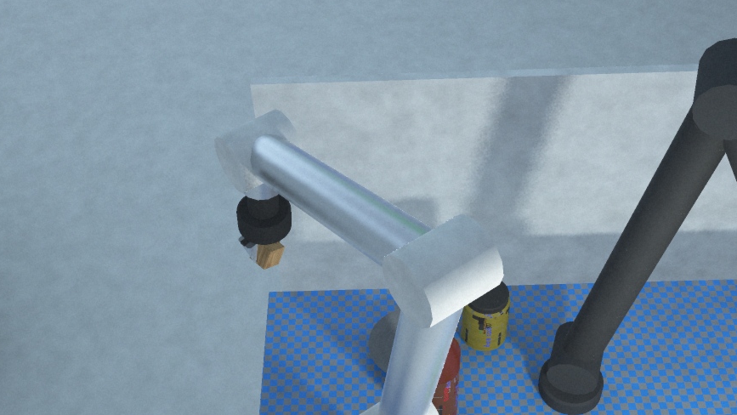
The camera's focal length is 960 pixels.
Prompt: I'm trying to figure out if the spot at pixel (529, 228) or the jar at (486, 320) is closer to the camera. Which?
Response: The jar at (486, 320).

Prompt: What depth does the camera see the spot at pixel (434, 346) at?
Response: Approximately 3.7 feet.

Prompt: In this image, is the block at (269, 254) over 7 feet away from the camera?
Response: Nope.

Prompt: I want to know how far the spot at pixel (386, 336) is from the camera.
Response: Approximately 5.8 feet.

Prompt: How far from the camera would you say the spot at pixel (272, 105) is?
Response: Approximately 5.8 feet.

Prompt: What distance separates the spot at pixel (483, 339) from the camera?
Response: Approximately 5.6 feet.

